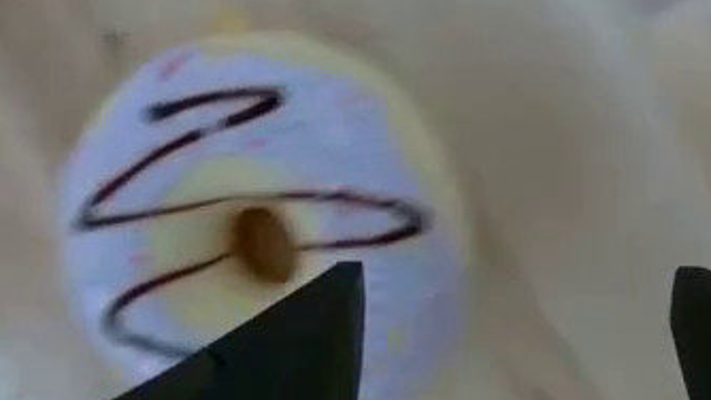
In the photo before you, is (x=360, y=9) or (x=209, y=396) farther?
(x=360, y=9)

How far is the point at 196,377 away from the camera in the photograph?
71 millimetres

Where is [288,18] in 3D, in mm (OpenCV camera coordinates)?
(-14, -40, 154)

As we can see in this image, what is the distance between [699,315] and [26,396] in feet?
0.56

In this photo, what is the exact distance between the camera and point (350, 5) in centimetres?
14.9

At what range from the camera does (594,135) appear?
5.40 inches

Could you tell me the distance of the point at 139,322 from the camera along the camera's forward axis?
145mm

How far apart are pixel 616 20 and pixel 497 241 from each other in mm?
53

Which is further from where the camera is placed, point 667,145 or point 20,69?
point 20,69

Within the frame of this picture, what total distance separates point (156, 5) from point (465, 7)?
71mm

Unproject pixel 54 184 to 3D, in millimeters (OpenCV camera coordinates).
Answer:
(-72, -4, 180)

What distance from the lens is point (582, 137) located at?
5.43 inches

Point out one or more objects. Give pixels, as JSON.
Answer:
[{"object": "dark squiggle", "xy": [350, 196]}]

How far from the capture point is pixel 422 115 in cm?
14.8

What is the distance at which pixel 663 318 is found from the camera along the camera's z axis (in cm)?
13.9

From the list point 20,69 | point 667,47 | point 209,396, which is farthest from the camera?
point 20,69

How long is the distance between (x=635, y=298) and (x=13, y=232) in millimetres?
152

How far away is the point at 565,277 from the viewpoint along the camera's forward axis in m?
0.14
